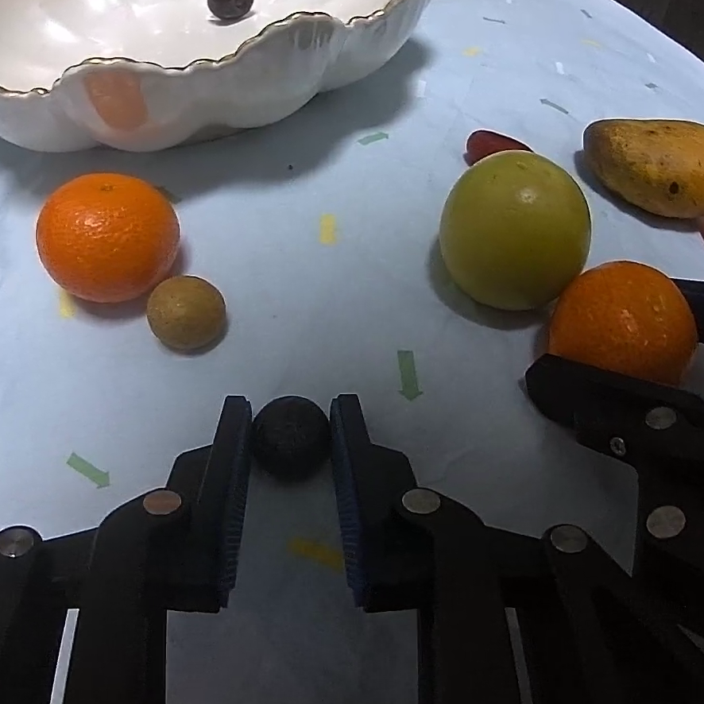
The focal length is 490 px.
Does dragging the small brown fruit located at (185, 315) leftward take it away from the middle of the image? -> Yes.
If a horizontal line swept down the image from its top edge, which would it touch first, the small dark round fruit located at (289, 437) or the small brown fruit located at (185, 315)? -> The small brown fruit.
